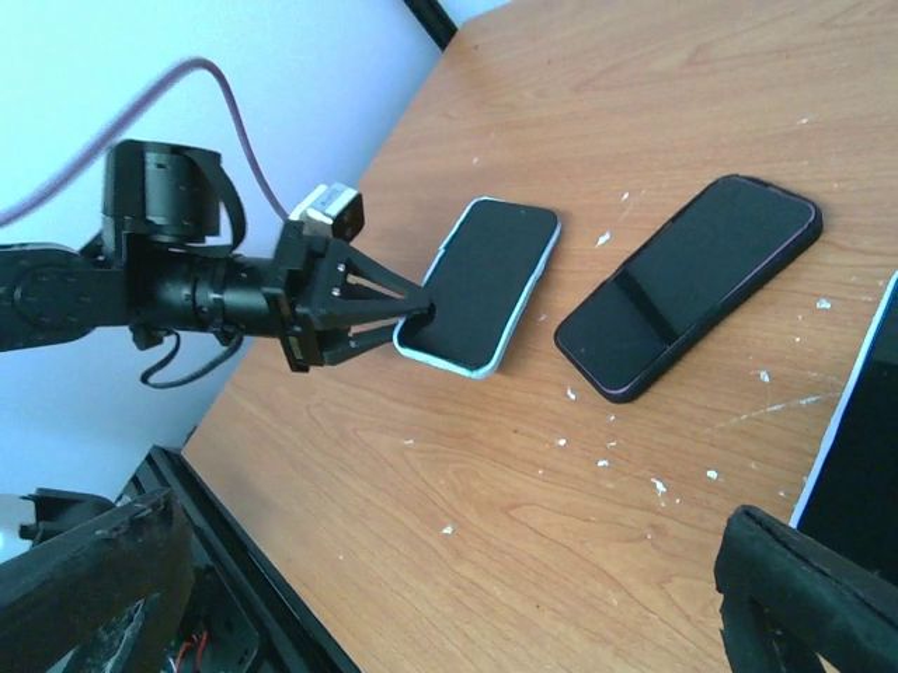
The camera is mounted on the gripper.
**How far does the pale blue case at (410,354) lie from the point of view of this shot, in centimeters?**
About 38.9 centimeters

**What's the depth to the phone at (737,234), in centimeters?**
About 30.6 centimeters

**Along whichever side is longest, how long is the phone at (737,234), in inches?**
About 5.9 inches

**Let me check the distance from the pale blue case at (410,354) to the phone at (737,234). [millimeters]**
About 218 millimeters

